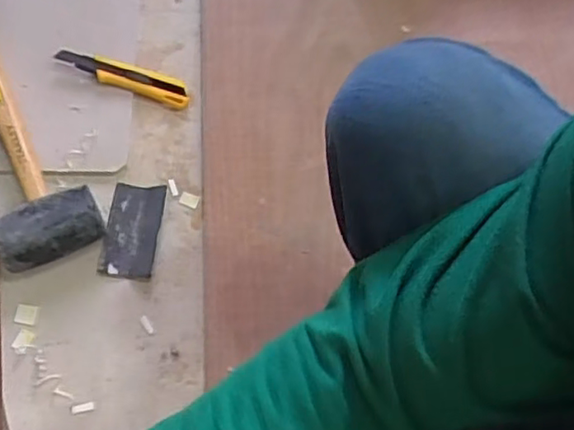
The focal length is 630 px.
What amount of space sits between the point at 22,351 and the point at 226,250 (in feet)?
0.819

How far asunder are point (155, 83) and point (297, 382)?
1.875 feet

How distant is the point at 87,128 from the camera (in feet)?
2.557

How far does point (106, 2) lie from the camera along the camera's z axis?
88.6cm

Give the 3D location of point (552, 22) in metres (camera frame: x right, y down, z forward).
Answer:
(0.346, -0.252, 0.847)

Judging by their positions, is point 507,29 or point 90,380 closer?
point 90,380

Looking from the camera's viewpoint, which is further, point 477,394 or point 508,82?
point 508,82

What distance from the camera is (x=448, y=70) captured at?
35.3 cm

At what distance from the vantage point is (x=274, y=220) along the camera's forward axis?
747 millimetres

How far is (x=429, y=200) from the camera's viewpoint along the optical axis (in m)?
0.361

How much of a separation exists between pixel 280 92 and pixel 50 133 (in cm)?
29.6

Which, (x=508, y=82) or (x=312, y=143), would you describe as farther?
(x=312, y=143)

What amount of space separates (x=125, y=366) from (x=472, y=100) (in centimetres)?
49.7

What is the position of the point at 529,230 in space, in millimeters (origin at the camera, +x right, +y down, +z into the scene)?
(110, 7, 295)

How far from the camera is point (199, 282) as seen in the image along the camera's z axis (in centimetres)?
72.9

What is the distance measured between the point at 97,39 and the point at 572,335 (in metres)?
0.786

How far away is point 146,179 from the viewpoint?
773mm

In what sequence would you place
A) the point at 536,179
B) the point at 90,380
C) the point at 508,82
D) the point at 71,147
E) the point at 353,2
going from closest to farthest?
the point at 536,179
the point at 508,82
the point at 90,380
the point at 71,147
the point at 353,2

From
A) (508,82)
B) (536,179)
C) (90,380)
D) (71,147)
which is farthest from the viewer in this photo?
(71,147)

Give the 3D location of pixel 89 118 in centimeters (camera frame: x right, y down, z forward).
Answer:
(-24.8, -12.2, 78.4)

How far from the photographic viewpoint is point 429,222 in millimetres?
365

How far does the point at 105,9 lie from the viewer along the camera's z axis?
886 mm

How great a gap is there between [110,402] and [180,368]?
82mm
